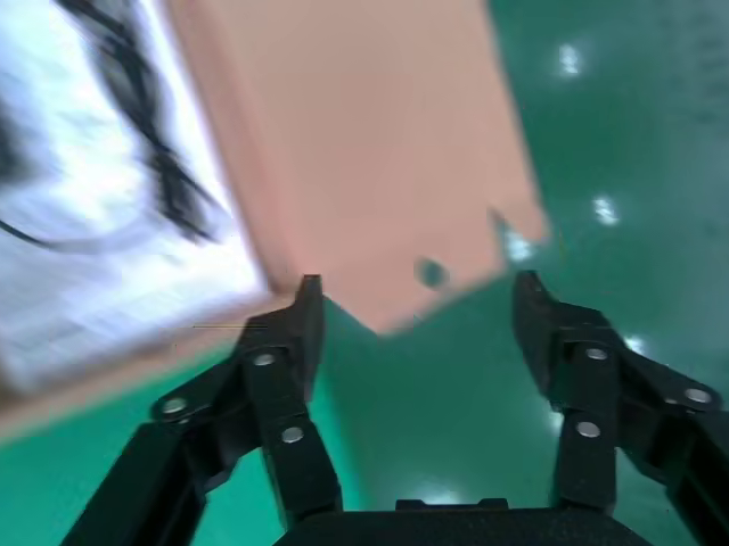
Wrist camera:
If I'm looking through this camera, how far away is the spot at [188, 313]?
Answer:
The spot at [188, 313] sits about 0.312 meters away.
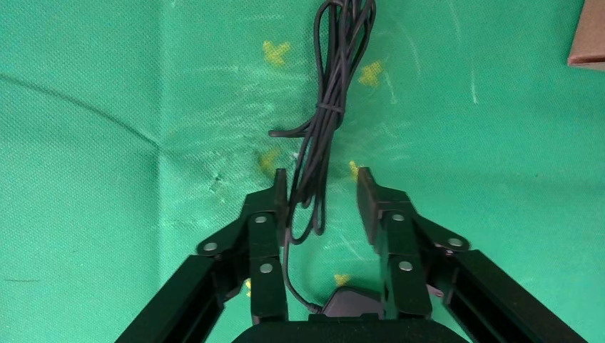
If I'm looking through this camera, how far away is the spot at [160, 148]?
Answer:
The spot at [160, 148] sits about 0.159 meters away.
